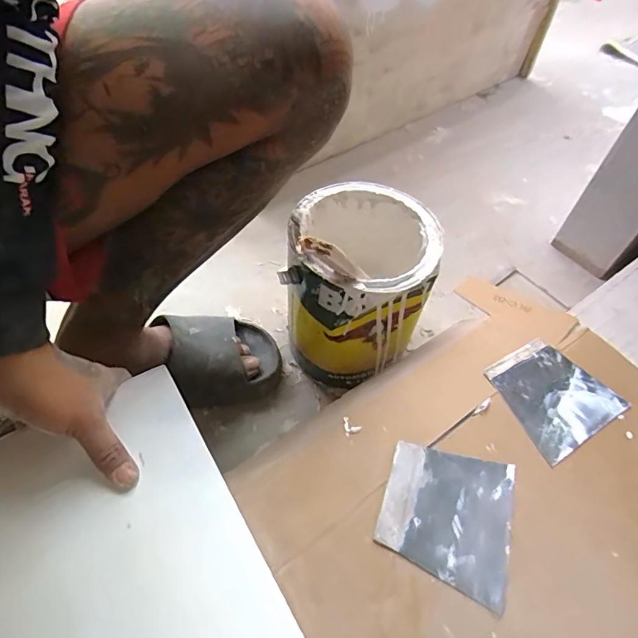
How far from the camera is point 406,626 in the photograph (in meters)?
0.322

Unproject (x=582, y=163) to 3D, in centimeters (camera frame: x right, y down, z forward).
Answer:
(54.7, -32.3, 92.8)

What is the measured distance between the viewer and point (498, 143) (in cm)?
103.4

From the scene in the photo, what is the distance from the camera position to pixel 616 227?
2.492 ft

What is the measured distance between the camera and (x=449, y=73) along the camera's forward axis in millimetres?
999

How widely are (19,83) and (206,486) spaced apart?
304 mm

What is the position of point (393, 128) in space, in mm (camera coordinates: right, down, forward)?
(161, -409, 959)

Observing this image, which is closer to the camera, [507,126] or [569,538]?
[569,538]

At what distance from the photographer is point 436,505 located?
368 mm

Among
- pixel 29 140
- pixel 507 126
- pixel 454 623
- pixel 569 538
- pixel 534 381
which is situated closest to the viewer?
pixel 29 140

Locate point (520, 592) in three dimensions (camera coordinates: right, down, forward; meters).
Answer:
(0.149, 0.202, 0.338)

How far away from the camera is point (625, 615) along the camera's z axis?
335mm

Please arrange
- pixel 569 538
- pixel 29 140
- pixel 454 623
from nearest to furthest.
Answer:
1. pixel 29 140
2. pixel 454 623
3. pixel 569 538

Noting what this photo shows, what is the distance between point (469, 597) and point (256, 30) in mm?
437

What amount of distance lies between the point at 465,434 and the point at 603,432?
134 millimetres

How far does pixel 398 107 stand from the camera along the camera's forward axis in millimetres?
934

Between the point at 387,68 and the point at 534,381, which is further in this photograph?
the point at 387,68

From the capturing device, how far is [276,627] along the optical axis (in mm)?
305

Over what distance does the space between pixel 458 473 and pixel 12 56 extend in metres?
0.435

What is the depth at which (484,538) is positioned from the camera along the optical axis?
1.170 ft

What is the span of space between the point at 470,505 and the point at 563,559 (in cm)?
7.6

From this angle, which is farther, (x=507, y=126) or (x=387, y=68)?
(x=507, y=126)

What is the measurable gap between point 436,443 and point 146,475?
0.788ft
